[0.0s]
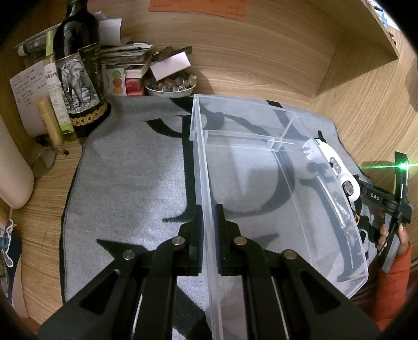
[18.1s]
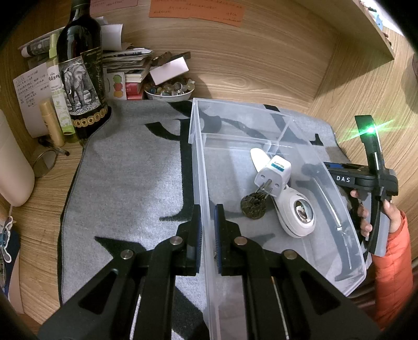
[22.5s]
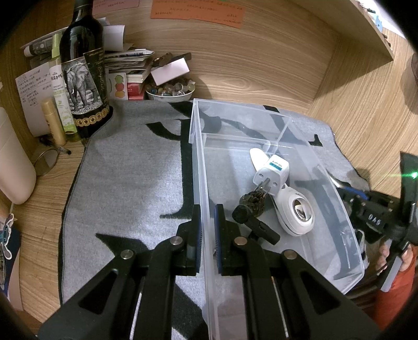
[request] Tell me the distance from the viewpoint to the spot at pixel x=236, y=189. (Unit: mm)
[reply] 211 millimeters
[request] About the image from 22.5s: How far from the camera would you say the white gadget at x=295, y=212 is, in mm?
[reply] 162 millimeters
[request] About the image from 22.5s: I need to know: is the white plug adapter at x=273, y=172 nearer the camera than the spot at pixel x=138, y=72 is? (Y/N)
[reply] Y
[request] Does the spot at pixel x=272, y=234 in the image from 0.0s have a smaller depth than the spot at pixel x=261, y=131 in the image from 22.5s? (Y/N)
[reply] Y
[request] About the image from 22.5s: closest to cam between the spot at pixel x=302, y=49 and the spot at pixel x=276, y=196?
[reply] the spot at pixel x=276, y=196
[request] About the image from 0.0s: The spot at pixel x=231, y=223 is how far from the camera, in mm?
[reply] 96 millimeters
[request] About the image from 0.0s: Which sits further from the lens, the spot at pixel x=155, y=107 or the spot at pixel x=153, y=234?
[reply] the spot at pixel x=155, y=107
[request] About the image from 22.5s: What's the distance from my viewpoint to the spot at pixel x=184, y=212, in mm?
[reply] 180 millimeters
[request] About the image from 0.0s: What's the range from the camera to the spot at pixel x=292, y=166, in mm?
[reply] 233 millimeters
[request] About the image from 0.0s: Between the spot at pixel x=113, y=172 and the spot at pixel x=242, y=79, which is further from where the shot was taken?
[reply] the spot at pixel x=242, y=79
